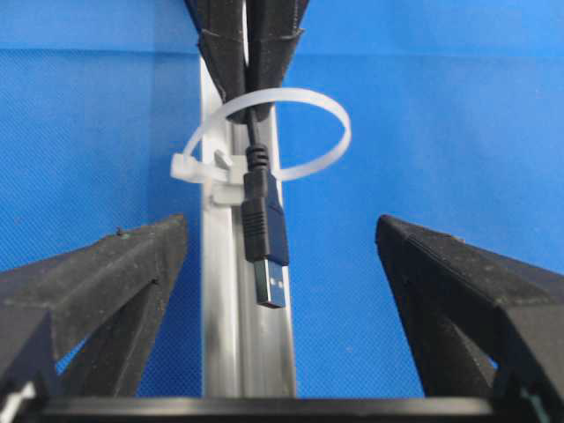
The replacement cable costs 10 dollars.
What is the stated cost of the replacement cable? The replacement cable costs 10 dollars.
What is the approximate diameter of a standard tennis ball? A standard tennis ball is approximately 6.7 centimetres in diameter.
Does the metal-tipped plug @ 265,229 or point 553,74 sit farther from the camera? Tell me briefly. Between the metal-tipped plug @ 265,229 and point 553,74, the one lying at greater depth is point 553,74.
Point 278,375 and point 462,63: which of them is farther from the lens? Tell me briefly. Ranking point 278,375 and point 462,63 by depth, the farther comes out as point 462,63.
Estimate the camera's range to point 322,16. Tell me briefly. From the viewpoint of this photo, point 322,16 is 28.2 centimeters away.
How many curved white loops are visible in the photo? One loop.
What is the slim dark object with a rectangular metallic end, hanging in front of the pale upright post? A cable plug.
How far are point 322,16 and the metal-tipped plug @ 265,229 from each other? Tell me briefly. Between point 322,16 and the metal-tipped plug @ 265,229, the distance is 16.9 centimeters.
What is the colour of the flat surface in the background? The flat surface in the background is blue.
